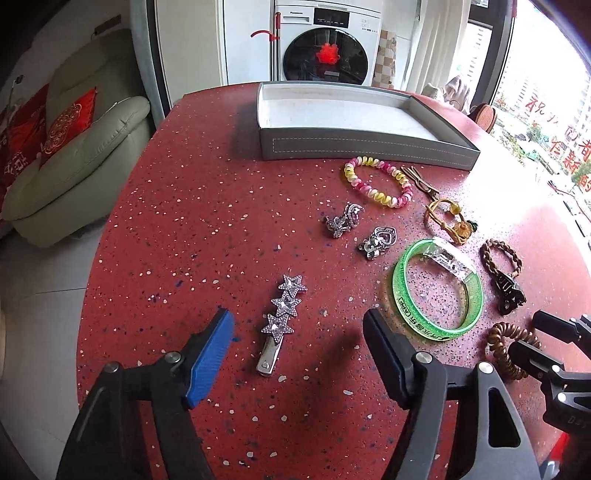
> please estimate depth for the spot at (258, 406)
No need to be exact.
~0.10 meters.
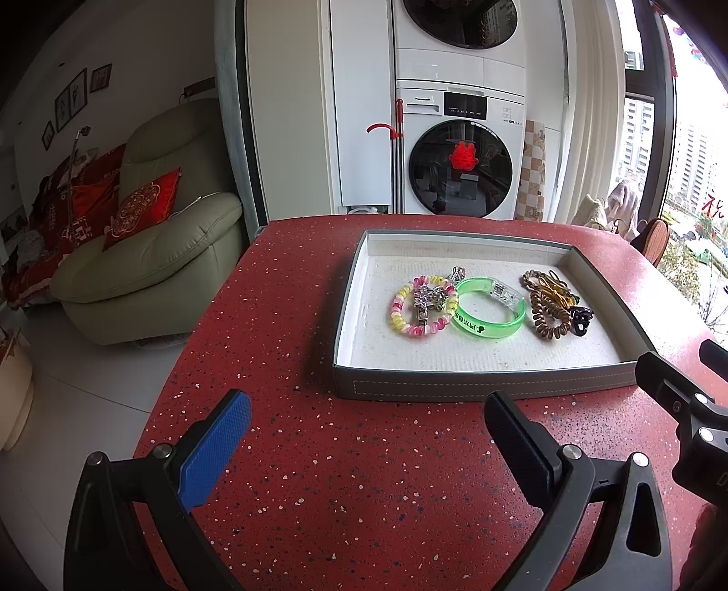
> please estimate depth for the spot at (162, 439)
No need to be exact.
~0.16 meters.
